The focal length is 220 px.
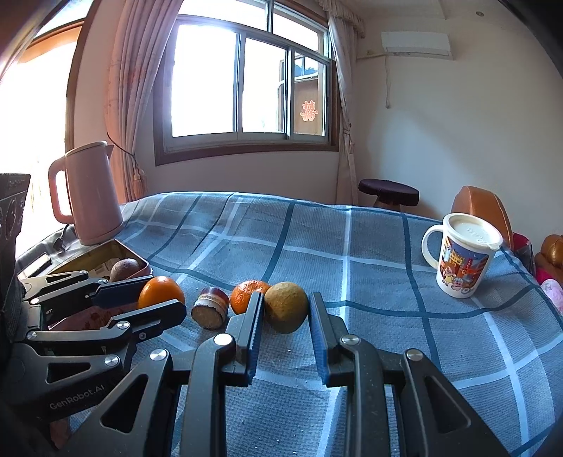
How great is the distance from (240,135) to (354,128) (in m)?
1.46

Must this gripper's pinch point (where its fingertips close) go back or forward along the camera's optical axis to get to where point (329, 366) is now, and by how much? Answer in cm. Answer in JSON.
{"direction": "back", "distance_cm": 6.2}

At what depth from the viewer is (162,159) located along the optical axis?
1.02m

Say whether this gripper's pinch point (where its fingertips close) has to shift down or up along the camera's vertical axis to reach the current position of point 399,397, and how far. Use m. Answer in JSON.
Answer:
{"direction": "down", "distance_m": 0.019}

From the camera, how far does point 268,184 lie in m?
1.65

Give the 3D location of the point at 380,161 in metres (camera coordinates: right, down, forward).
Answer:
(1.080, -0.901, 2.129)

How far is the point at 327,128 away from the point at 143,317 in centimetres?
231.4

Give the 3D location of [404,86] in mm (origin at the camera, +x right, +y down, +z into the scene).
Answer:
(1276, -1651, 1565)

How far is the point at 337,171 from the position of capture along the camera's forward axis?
2.25m

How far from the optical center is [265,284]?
0.22m

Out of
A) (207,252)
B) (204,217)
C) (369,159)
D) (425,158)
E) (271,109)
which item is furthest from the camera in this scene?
(369,159)

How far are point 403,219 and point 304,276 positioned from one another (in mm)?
205

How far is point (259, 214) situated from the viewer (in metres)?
0.38

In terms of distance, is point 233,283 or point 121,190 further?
point 121,190

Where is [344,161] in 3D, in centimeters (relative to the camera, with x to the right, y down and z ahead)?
(65.4, -87.2, 215.6)

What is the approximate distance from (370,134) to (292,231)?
7.603ft

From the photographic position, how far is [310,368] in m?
0.16

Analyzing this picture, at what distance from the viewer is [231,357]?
0.07 meters

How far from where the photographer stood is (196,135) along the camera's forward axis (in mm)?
1160

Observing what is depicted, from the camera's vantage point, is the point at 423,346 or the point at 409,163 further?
the point at 409,163

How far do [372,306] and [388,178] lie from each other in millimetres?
2319

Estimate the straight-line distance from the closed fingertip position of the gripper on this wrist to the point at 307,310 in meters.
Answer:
0.02

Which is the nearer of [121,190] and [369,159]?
[121,190]

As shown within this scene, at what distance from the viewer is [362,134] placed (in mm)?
2148

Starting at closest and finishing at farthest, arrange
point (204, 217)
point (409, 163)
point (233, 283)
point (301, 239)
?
point (233, 283)
point (301, 239)
point (204, 217)
point (409, 163)

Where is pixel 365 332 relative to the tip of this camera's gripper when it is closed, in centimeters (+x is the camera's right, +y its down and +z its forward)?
(7.9, 5.3, 6.2)

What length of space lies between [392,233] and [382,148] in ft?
7.26
